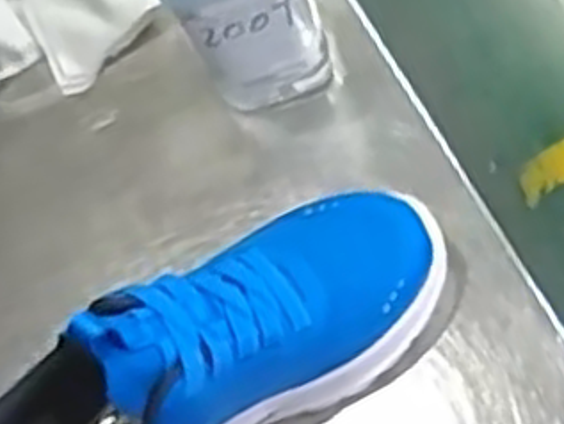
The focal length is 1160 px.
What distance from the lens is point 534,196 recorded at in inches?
21.55

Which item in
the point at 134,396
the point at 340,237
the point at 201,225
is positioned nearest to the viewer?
the point at 134,396

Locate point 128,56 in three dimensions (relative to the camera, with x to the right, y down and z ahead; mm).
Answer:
(-74, -77, 592)

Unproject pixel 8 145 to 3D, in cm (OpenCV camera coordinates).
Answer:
(-12.9, -3.3, 59.0)

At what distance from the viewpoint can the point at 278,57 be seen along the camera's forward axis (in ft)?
1.715

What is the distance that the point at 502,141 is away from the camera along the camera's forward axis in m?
0.561

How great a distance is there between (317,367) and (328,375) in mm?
10

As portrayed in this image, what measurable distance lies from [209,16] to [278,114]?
0.087m

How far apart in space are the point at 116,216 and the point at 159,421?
0.154m

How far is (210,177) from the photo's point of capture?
55.7 cm

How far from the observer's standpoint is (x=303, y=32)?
52.1 cm

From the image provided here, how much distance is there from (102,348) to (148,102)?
188 mm

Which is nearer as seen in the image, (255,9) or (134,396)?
(134,396)

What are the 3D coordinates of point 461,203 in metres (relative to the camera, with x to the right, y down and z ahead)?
(0.082, -0.003, 0.526)

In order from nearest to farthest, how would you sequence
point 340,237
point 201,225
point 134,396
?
point 134,396 → point 340,237 → point 201,225

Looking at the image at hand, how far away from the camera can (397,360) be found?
0.498 meters

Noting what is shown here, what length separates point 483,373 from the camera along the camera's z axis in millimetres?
501

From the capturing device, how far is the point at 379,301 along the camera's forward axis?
1.551 feet

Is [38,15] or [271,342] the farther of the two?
[38,15]

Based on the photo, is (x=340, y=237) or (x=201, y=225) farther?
(x=201, y=225)

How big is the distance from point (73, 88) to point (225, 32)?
0.125m

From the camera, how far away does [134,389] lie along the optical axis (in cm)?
42.7

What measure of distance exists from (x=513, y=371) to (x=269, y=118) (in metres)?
0.167
